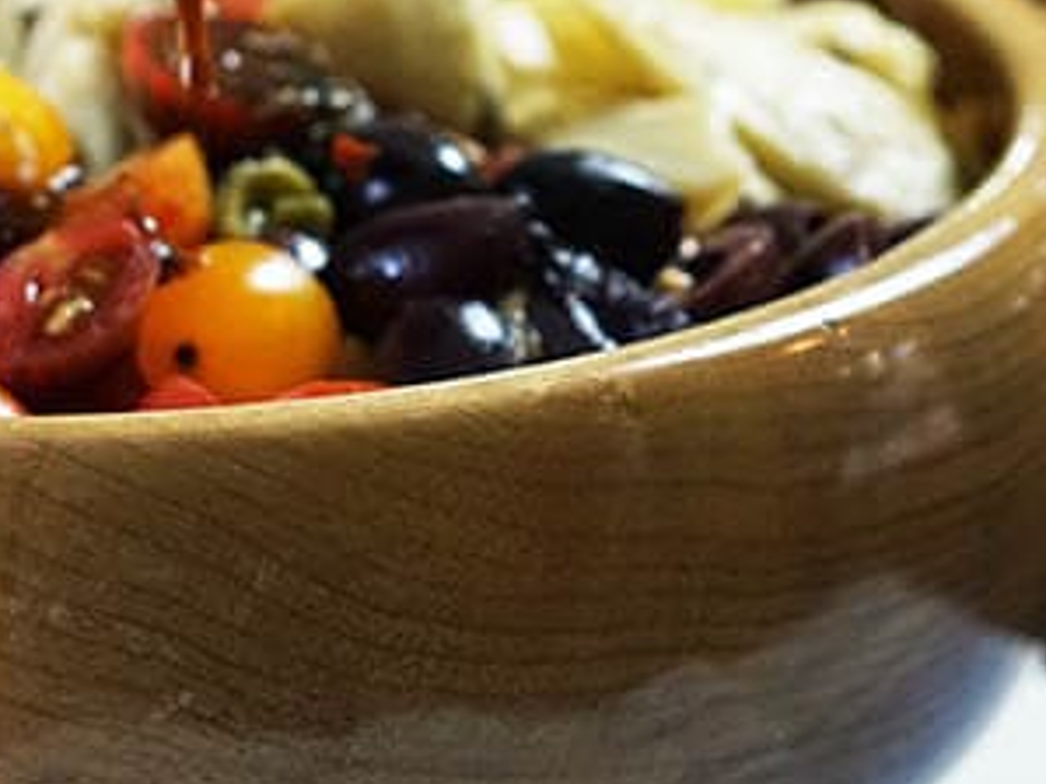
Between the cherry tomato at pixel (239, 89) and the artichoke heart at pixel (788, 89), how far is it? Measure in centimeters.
7.3 centimeters
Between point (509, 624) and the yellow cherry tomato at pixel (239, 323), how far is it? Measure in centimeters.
5.2 centimeters
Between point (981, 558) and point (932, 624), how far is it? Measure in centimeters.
1.0 centimeters
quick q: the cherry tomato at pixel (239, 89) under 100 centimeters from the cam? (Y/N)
Y
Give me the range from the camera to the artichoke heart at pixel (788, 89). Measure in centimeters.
62.2 centimeters
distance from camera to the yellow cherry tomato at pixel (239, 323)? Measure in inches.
21.4 inches
